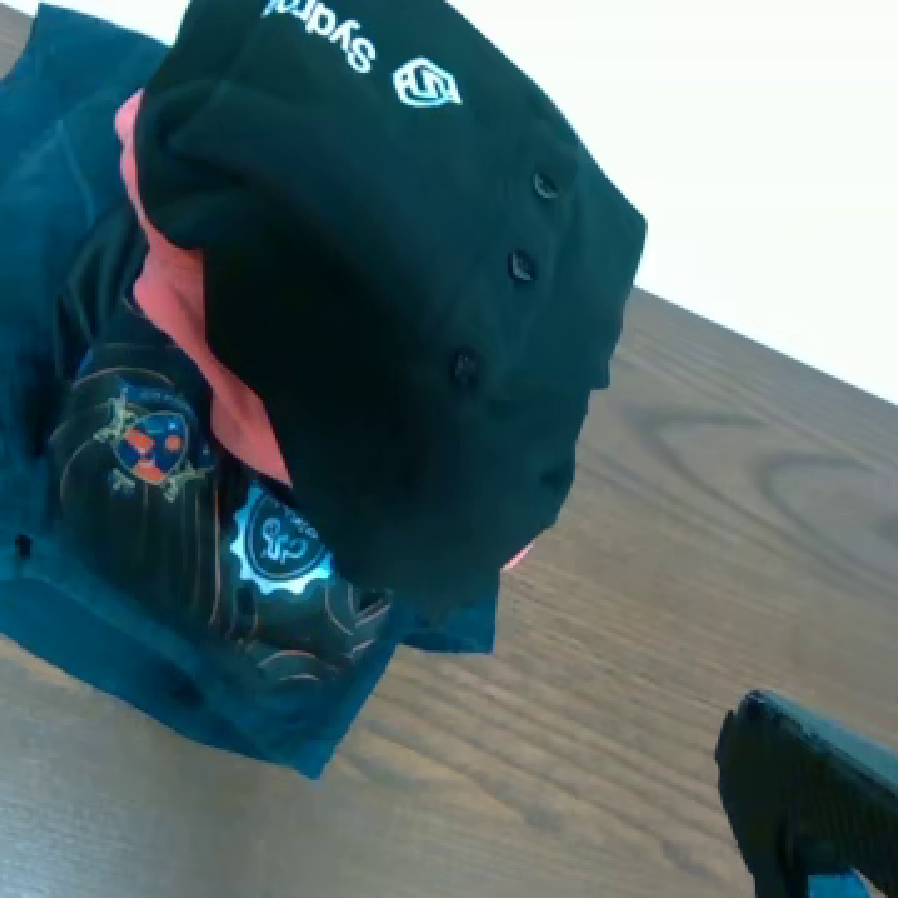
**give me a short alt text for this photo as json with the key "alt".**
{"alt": "heap of dark and pink clothing on a wood-grain surface"}

**Determine whether the point seen at column 171, row 276 is within 43 centimeters of the end-effector fingertips. Return a boolean.**
true

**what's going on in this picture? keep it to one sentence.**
a pile of dark clothes, with a bit of pink fabric showing and some logos and badges on them, sits on a wood-grain surface, with part of a black gripper at the lower right.

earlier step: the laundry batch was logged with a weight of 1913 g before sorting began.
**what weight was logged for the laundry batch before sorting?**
1913 g

